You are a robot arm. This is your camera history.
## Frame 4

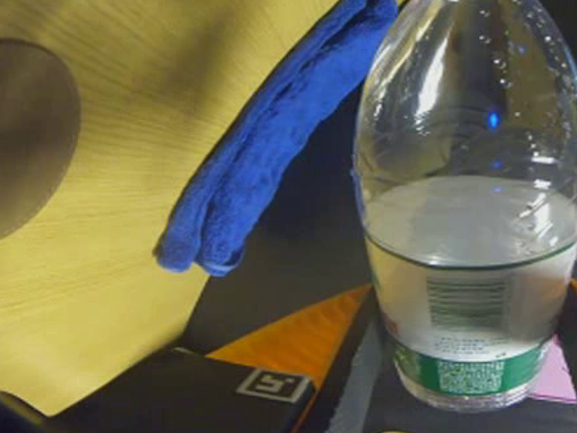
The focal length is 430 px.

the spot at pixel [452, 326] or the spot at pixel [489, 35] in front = The spot at pixel [489, 35].
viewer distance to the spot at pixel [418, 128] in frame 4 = 9.3 cm.
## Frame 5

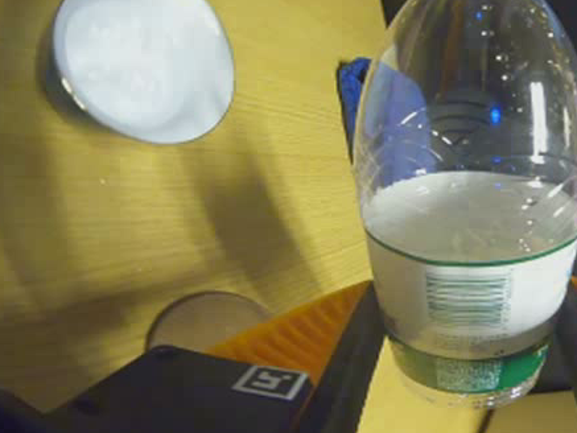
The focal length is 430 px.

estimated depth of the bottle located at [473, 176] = 8.8 cm.
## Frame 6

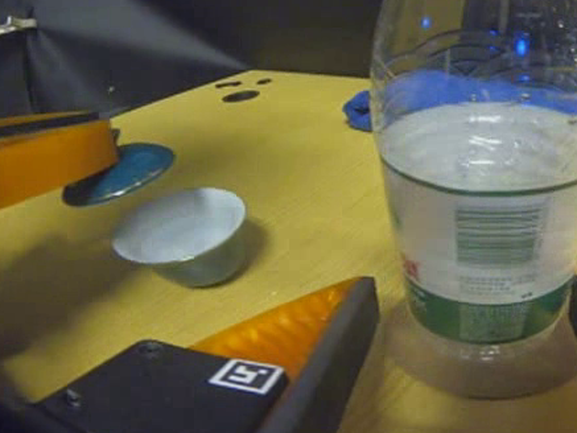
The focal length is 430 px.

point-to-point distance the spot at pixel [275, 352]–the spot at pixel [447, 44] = 9.6 cm.
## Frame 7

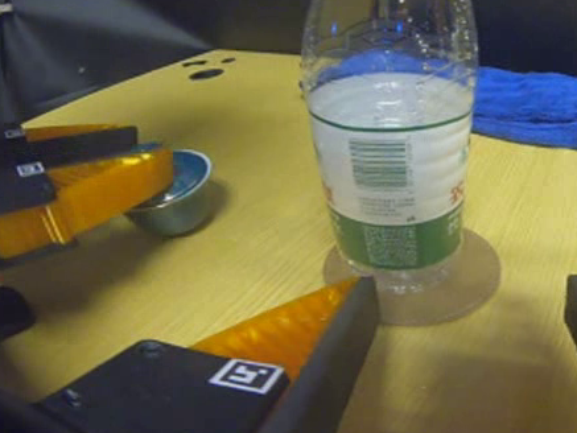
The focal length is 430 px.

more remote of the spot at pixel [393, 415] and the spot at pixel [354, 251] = The spot at pixel [354, 251].
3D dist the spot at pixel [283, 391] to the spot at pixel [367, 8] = 13.0 cm.
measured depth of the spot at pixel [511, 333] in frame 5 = 10.6 cm.
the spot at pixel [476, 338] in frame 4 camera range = 10.9 cm.
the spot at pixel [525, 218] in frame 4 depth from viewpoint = 8.9 cm.
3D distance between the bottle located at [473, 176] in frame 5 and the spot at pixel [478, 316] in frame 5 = 4.4 cm.
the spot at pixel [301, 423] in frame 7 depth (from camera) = 8.0 cm.
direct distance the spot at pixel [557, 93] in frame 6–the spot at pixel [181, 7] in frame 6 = 80.4 cm.
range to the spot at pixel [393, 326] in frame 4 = 12.9 cm.
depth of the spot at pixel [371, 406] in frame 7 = 16.7 cm.
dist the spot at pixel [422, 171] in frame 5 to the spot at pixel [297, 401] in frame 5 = 6.4 cm.
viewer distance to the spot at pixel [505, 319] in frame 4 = 10.4 cm.
